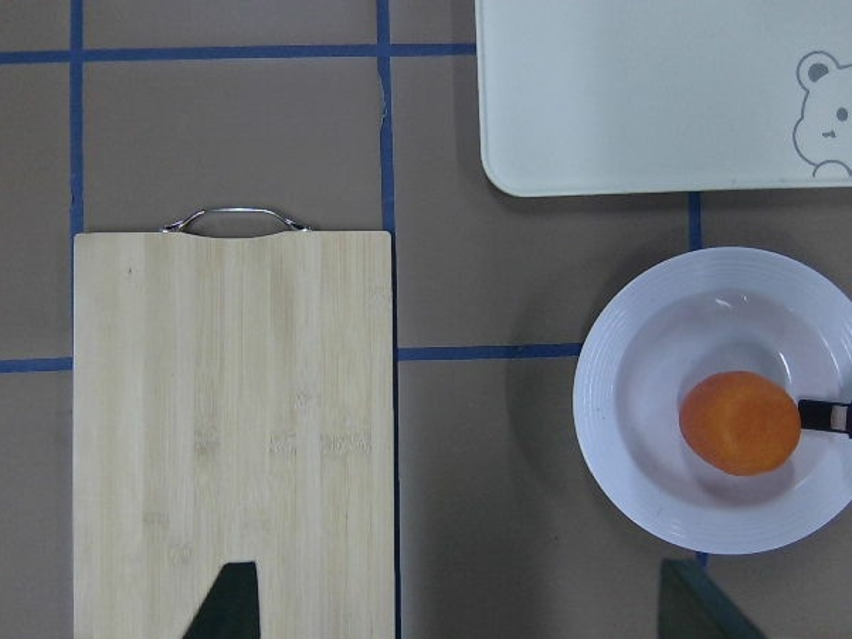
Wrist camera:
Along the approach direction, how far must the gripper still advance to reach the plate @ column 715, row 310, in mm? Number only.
348
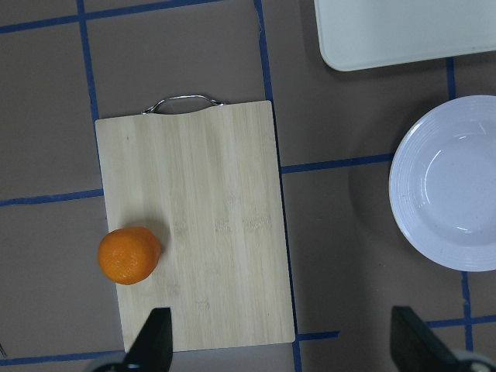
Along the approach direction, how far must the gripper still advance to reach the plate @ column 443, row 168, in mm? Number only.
327
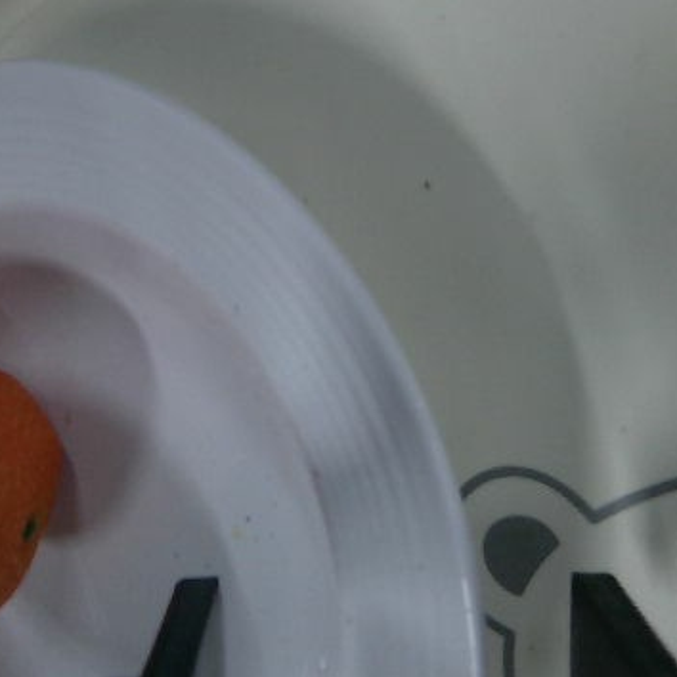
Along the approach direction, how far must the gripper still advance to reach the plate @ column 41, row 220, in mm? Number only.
51
